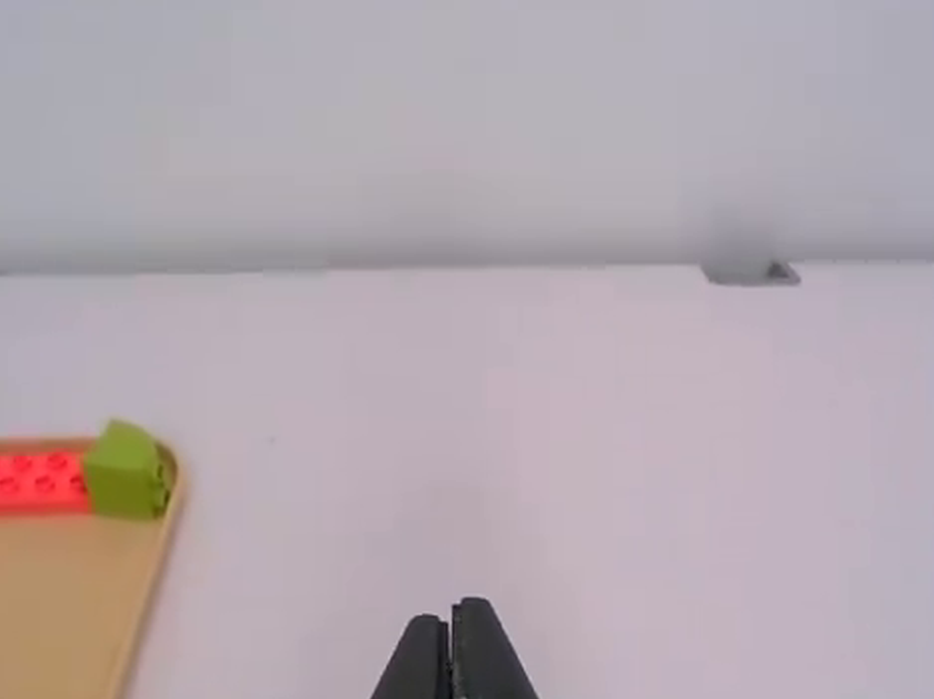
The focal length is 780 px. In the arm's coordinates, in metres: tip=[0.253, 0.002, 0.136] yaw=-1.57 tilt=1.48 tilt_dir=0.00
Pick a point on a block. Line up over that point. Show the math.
Block: pixel (4, 484)
Where the gripper would land: below the picture
Error right in the picture ≈ -0.201 m
Error up in the picture ≈ 0.213 m
Picture right, in the arm's axes = (cos(yaw), sin(yaw)) = (cos(-1.57), sin(-1.57)) = (0.001, -1.000)
Picture up, in the arm's axes = (-sin(yaw), cos(yaw)) = (1.000, 0.001)
Move = error right × picture right + error up × picture up = -0.201 × (0.001, -1.000) + 0.213 × (1.000, 0.001) = (0.213, 0.201) m
Target = tip + move = (0.253, 0.002) + (0.213, 0.201) = (0.466, 0.203) m
Length of the move = √(0.213² + 0.201²) = 0.293 m
Already lined up (within 0.02 m)? 0.293 ≥ 0.02, so no
